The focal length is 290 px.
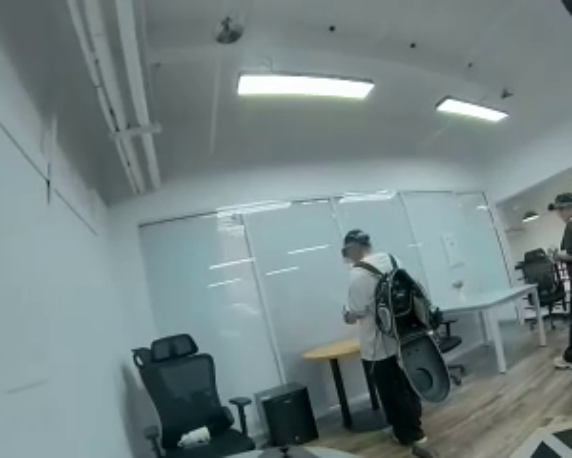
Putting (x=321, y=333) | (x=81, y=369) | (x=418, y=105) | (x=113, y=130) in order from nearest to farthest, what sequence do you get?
(x=81, y=369), (x=113, y=130), (x=321, y=333), (x=418, y=105)

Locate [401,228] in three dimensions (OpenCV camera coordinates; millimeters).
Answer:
(1566, -56, 3854)

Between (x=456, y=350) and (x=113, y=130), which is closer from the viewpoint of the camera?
(x=113, y=130)

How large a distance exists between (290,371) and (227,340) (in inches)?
29.74

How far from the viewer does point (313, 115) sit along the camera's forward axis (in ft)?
12.865

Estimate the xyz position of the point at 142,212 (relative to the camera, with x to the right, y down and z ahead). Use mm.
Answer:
(-1535, -228, 2966)

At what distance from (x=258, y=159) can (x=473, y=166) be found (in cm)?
389.4

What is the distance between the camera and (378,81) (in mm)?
3524

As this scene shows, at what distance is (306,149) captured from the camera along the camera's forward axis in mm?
3818

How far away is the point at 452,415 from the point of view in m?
1.928

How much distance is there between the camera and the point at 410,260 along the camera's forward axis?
3721 mm

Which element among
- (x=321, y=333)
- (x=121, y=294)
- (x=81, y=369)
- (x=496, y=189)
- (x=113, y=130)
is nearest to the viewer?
(x=81, y=369)

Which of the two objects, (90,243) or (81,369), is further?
(90,243)

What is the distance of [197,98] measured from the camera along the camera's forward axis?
314.3 centimetres

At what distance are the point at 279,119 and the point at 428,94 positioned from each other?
209.7 centimetres

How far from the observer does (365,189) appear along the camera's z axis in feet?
12.737

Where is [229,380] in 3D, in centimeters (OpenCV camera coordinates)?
(-57.9, 151.3, 258.2)

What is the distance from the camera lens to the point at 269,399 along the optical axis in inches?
84.56

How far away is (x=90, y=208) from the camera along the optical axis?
2253mm

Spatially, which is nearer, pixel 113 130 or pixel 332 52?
pixel 113 130

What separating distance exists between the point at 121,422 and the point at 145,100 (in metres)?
2.309

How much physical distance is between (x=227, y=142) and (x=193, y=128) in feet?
1.447

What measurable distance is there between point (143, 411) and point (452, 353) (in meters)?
3.807
